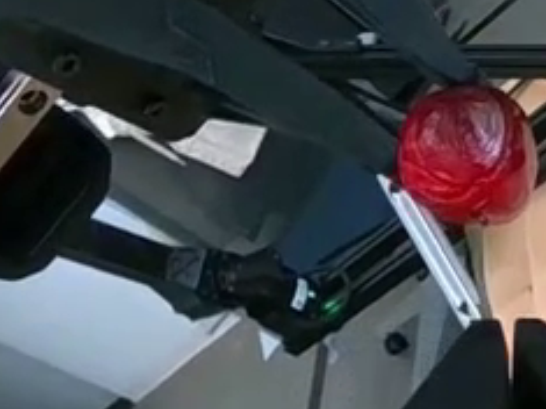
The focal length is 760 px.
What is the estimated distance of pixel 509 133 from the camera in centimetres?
11.5

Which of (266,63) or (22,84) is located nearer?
(266,63)

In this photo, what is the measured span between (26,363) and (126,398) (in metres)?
0.540

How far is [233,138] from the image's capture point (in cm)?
189.0

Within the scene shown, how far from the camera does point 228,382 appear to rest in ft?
11.148

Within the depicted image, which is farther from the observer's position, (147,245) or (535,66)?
(147,245)

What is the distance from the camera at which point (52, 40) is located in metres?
0.154

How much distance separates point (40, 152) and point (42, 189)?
0.41 inches

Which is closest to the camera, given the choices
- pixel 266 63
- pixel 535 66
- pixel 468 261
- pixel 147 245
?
pixel 266 63

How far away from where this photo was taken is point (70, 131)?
7.63 inches

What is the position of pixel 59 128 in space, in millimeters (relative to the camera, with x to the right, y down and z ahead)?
(-48, -17, 191)

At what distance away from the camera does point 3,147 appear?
0.180m

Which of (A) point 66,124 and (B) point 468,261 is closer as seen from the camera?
(A) point 66,124

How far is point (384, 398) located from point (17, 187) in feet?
7.252

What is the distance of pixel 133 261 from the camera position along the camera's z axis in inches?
30.06

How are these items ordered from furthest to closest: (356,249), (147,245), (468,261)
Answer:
(356,249), (147,245), (468,261)

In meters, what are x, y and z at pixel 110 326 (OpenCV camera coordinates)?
(-0.740, 0.581, 3.816)

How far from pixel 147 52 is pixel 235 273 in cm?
66.5

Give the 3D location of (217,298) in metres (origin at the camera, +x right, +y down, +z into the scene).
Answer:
(-0.052, 0.096, 0.795)

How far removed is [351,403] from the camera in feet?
7.960

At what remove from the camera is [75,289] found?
3.671 m

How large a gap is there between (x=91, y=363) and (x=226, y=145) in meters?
2.420

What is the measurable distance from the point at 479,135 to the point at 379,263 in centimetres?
67.5
